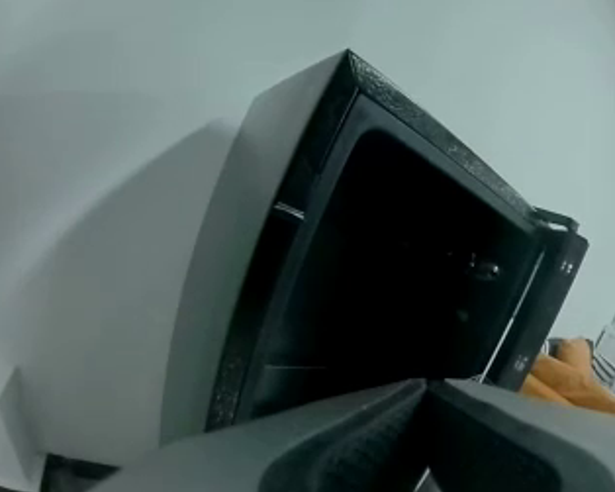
> Which lies at the greater depth: the spot at (531,324) or the spot at (490,122)?
The spot at (490,122).
> Camera-to-spot at (316,134) range?
18.9cm.
> How far from the camera would you say the spot at (331,69) is?
18.1cm.
